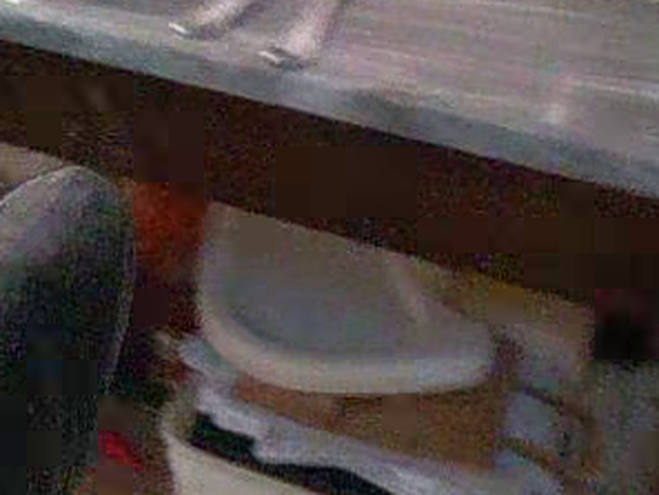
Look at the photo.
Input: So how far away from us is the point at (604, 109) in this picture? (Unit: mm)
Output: approximately 381 millimetres
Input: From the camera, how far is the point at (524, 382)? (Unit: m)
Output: approximately 0.908 metres
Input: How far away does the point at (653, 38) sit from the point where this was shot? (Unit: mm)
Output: approximately 472 millimetres
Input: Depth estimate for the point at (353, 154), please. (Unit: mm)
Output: approximately 398 millimetres
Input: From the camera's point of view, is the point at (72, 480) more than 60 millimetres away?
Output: yes
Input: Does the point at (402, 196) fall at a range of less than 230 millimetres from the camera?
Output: no
